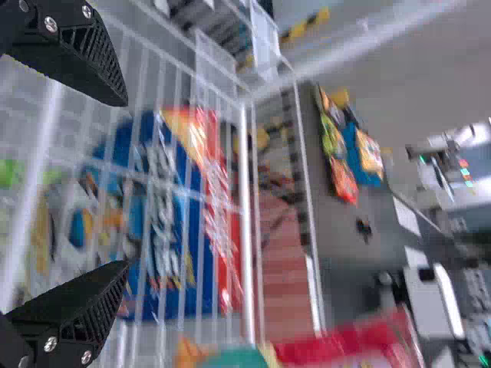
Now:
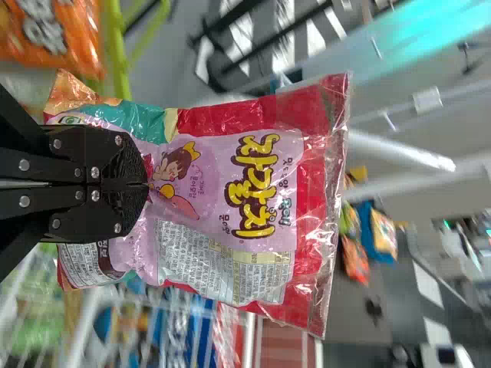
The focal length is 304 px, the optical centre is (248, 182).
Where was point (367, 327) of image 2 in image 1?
[359, 243]
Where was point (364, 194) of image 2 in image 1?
[365, 42]
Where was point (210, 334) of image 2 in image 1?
[202, 221]
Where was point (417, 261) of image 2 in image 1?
[396, 196]
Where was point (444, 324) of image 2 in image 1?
[421, 249]
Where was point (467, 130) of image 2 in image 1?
[450, 36]
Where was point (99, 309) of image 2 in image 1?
[68, 213]
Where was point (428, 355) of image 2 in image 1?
[409, 276]
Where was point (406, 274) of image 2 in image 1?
[387, 208]
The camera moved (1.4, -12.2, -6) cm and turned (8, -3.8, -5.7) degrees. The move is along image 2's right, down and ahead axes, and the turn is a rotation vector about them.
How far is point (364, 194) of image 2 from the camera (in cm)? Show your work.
Match in image 1: (365, 42)
Lens distortion: small
Without the rotation = (365, 42) rotated by (-8, 3.8, 5.7) degrees = (393, 100)
Disparity in y = 100 − 194 = -94 px
Pixels from centre = 100 − 182 = -82 px
Depth = (focal length × move down − pixels from centre × move ahead) ÷ disparity = (304 × (-12.2) − (-82) × (-6)) ÷ (-94) = (-3708.8 − 492) ÷ (-94) = -4200.8 ÷ (-94) = 44.7 cm
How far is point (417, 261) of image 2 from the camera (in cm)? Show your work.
Match in image 1: (396, 196)
Lens distortion: small
Without the rotation = (396, 196) rotated by (-8, 3.8, 5.7) degrees = (421, 257)
Disparity in x = 421 − 417 = 4 px, too small to triangulate
Estimated depth ≈ 543.4 cm
